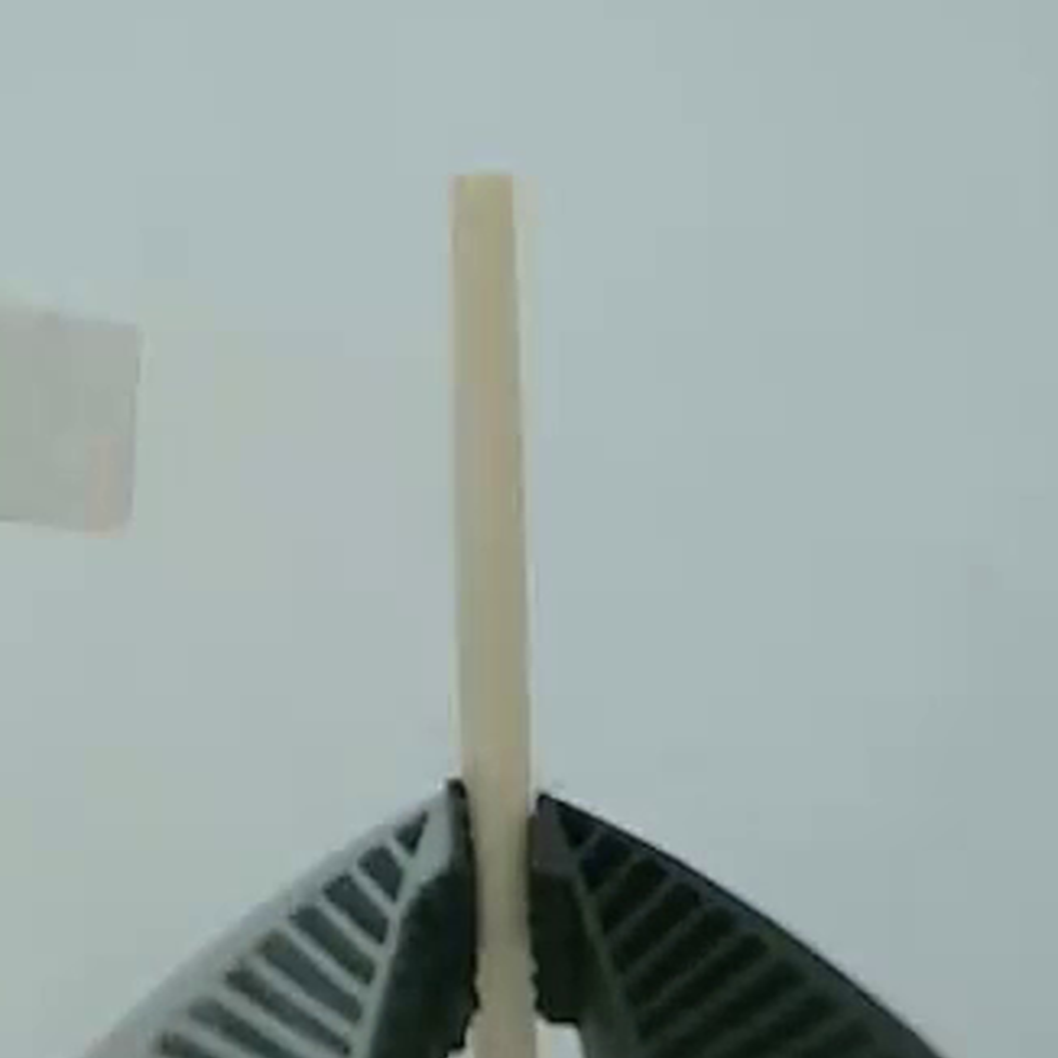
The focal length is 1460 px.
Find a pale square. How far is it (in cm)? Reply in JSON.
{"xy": [24, 410], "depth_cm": 41.7}
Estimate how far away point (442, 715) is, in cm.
48.1
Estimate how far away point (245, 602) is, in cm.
44.7
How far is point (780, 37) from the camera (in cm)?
57.5
